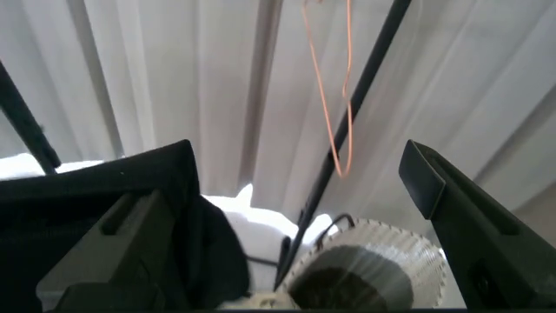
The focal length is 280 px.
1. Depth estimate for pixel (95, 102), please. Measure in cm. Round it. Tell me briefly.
The range from the camera to pixel (95, 102) is 104 centimetres.
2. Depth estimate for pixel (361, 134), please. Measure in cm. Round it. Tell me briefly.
The range from the camera to pixel (361, 134) is 88 centimetres.
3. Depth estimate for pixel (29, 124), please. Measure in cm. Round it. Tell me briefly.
The range from the camera to pixel (29, 124) is 66 centimetres.
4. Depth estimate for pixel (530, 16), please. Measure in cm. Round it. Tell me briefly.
The range from the camera to pixel (530, 16) is 60 centimetres.
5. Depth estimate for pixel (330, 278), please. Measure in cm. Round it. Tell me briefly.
The range from the camera to pixel (330, 278) is 108 centimetres.
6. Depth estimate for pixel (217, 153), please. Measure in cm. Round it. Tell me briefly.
The range from the camera to pixel (217, 153) is 107 centimetres.
